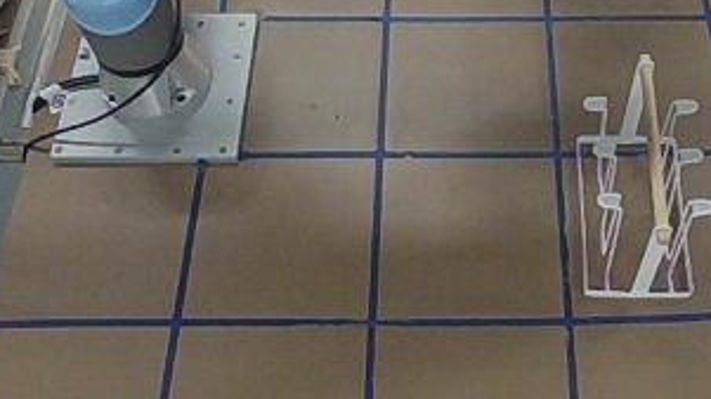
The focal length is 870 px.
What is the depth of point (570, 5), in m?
1.308
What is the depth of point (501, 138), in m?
1.193
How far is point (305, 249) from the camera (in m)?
1.114
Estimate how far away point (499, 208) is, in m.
1.143
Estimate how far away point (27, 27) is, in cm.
232.2
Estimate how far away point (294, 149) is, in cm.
118.7
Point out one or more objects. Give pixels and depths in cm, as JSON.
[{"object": "white wire cup rack", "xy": [636, 213], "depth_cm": 113.2}]
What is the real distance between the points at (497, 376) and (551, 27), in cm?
54.2
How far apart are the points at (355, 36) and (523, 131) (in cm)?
29.7
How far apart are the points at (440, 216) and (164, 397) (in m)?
0.402
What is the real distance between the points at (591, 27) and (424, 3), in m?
0.255
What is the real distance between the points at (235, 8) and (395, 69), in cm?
27.1
